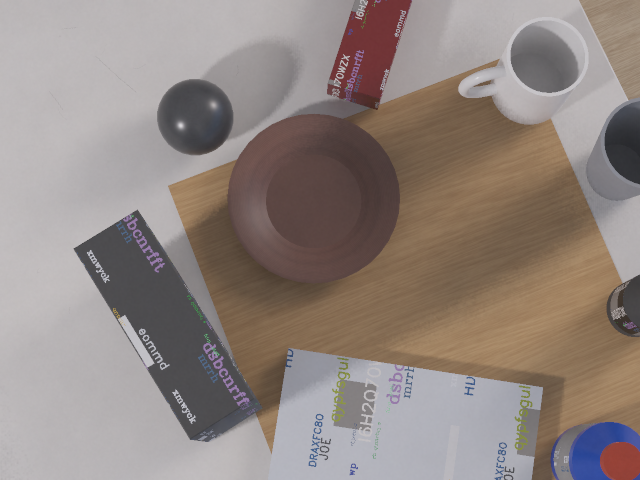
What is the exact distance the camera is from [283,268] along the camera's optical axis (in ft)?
3.77

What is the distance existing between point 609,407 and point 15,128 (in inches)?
22.81

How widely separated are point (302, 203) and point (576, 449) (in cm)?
31.9

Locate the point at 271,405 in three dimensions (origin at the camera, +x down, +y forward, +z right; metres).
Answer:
(0.143, 1.146, -0.042)

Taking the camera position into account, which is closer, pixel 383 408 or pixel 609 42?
pixel 383 408

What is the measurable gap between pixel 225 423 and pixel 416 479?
196mm

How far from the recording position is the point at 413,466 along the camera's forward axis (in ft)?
3.69

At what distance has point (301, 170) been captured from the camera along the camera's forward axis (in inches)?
46.29

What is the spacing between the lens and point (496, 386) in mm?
1137

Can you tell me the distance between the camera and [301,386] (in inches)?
44.65

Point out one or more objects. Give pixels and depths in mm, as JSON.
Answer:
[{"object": "bottle", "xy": [597, 453], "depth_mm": 1032}, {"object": "plate", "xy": [313, 198], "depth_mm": 1172}]

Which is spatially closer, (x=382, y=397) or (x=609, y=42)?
(x=382, y=397)

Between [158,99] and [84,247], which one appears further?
[158,99]

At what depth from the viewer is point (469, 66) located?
1198 millimetres

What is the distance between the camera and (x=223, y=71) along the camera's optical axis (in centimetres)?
119.4

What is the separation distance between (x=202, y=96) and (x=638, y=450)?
459mm

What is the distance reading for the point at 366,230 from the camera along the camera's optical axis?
45.74 inches

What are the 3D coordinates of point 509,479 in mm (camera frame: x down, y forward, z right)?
(204, 1124, 161)
